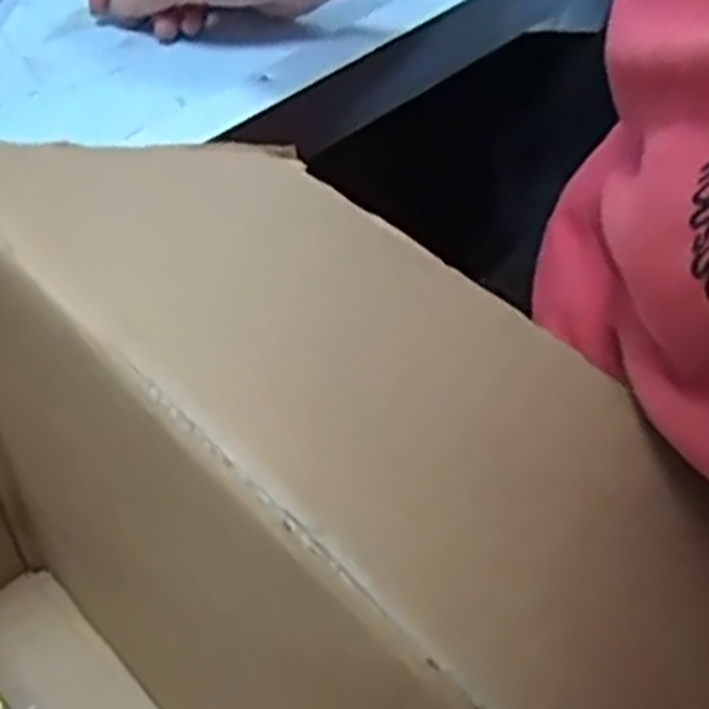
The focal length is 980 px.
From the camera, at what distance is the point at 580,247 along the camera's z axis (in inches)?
16.86

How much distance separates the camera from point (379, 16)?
53.2cm

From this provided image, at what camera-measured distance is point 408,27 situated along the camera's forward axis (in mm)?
534

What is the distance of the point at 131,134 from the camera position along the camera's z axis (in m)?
0.460

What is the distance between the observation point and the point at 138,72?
49.0 centimetres

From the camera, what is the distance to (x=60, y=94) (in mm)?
473

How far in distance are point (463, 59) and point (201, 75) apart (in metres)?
0.178

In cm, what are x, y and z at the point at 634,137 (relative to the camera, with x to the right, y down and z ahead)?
(8.4, -6.7, 31.8)

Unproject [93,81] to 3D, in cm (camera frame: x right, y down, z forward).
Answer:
(-13.3, -13.8, 48.2)

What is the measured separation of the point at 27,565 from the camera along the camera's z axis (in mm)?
450

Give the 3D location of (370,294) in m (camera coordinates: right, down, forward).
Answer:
(0.004, -0.019, 0.320)

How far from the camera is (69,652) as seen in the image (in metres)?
0.415

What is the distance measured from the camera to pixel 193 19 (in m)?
0.508
